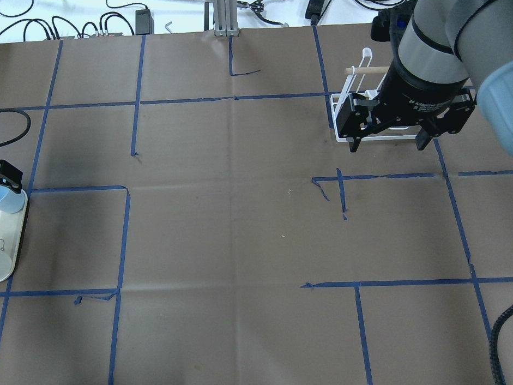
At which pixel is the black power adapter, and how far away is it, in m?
(144, 21), 1.208 m
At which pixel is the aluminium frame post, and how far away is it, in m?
(225, 22), 1.027 m
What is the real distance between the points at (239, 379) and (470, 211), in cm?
60.3
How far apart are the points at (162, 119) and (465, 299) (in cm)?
77.3
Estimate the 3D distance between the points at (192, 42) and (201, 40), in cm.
2.7
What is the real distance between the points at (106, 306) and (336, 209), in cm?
53.3
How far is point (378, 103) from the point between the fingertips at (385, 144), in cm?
10.5
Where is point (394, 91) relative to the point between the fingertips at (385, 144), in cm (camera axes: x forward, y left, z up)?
-13.3, 4.6, 4.0
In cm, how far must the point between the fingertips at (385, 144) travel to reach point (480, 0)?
29.3
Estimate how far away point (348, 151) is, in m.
0.902
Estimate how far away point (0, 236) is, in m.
0.859
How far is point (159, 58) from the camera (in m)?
1.048
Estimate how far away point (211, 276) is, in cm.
79.7
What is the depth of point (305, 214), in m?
0.844
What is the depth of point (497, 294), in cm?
75.4
